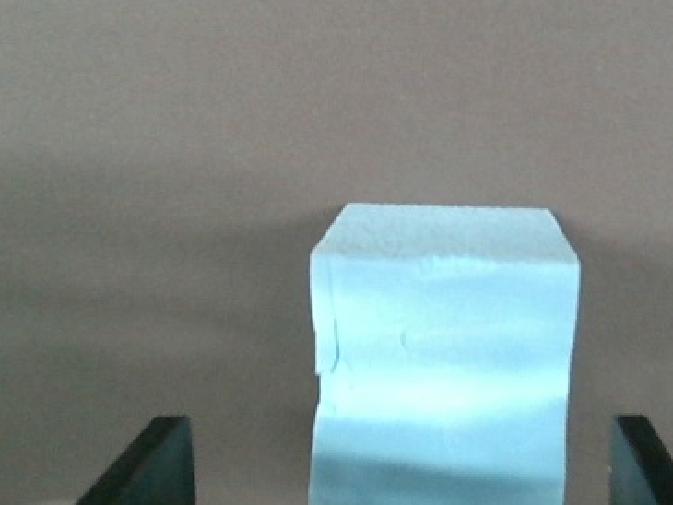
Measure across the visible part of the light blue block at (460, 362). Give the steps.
Physical size ~ 5.6 cm
Endpoints: (315, 358), (567, 366)
Size in pixels = sqrt((567 - 315)**2 + (366 - 358)**2) = 252 px
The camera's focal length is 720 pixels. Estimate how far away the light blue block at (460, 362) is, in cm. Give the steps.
Distance from the camera = focal length * physical size / size in pixels = 720 * 5.6 / 252 = 16.0 cm
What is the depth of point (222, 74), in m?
0.202
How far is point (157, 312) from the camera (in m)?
0.214
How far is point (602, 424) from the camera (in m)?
0.221
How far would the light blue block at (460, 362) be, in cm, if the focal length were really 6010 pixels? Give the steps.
Distance from the camera = focal length * physical size / size in pixels = 6010 * 5.6 / 252 = 133.6 cm
